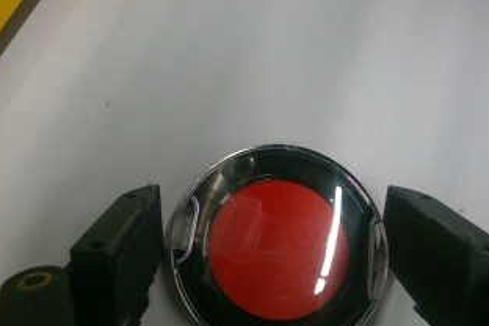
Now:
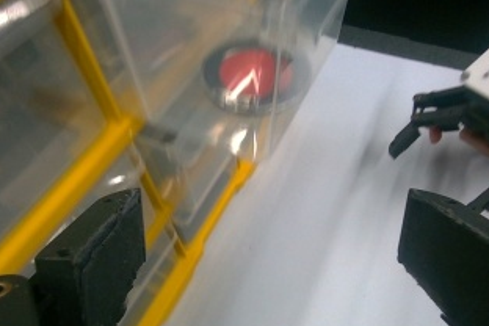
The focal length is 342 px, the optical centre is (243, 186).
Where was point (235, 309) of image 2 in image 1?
hidden
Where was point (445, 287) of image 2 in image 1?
on the gripper
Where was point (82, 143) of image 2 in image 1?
out of view
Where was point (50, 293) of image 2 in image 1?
on the gripper
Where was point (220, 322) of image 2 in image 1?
out of view
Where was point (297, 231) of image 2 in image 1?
[241, 45]
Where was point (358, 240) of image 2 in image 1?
[413, 52]
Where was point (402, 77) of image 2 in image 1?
out of view
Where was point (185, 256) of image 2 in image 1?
out of view
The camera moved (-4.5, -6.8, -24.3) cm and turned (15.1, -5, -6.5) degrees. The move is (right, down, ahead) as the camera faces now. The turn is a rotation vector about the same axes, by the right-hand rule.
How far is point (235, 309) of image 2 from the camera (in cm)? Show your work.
In image 1: hidden, so can't triangulate
Estimated depth ≈ 33.9 cm
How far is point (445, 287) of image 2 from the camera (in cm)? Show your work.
In image 1: it moves with the camera, so can't triangulate
Estimated depth ≈ 7.9 cm
